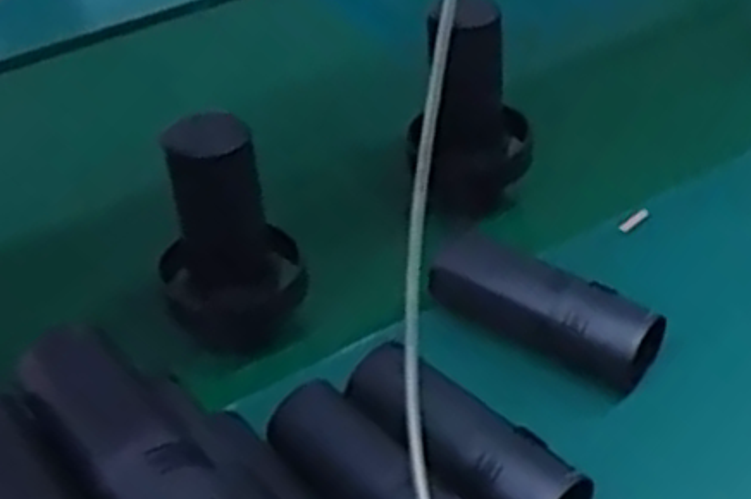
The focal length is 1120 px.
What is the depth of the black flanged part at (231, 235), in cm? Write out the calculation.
Endpoints: (171, 125), (261, 349)
Real size ≈ 15.7 cm
Size in the image = √((261 − 171)² + (349 − 125)²) = 241 px
Distance from the camera = focal length × real size ÷ size in the image = 1120 × 15.7 ÷ 241 = 73.0 cm
